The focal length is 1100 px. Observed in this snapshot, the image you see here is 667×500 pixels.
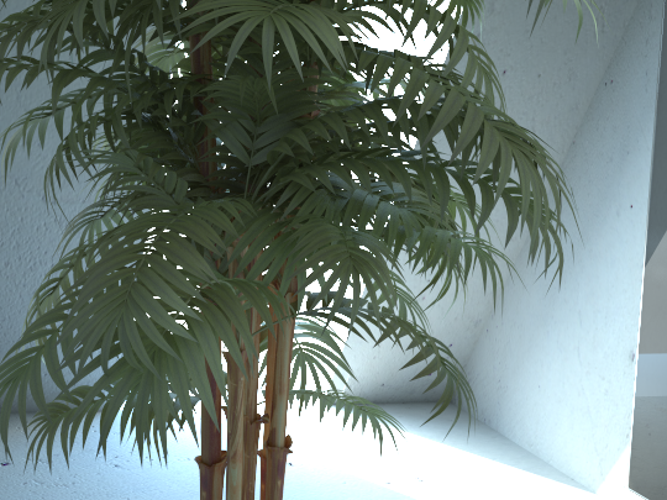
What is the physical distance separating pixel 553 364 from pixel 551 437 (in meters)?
0.20

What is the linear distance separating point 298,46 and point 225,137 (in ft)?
0.50

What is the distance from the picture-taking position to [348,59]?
1211mm

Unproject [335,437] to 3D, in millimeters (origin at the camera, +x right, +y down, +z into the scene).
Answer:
(3, 544, 3204)

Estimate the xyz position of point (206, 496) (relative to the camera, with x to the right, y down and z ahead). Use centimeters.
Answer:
(-17, 34, 151)

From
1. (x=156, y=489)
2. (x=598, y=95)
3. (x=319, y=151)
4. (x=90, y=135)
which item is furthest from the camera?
(x=598, y=95)

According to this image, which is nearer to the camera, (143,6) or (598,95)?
(143,6)

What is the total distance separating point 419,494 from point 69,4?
1837mm

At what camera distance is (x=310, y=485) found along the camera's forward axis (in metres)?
2.77

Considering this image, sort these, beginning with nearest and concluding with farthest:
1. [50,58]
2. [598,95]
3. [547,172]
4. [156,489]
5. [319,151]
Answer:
[547,172], [319,151], [50,58], [156,489], [598,95]

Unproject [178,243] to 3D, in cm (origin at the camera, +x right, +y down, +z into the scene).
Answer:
(-16, -1, 110)

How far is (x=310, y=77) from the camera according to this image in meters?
1.42

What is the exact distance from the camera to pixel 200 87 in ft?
4.42

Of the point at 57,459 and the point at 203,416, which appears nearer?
the point at 203,416

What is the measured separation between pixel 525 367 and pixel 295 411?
73 centimetres

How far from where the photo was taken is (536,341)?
10.3 feet

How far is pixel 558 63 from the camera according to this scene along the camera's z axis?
2774 mm

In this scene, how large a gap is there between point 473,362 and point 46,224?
147 cm

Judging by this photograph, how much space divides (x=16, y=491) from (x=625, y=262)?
1.57 metres

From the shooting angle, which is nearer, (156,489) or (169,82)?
(169,82)

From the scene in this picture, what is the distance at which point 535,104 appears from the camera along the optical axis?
9.36 feet

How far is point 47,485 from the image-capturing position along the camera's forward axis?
2642mm

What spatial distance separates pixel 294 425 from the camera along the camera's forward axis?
10.8 feet
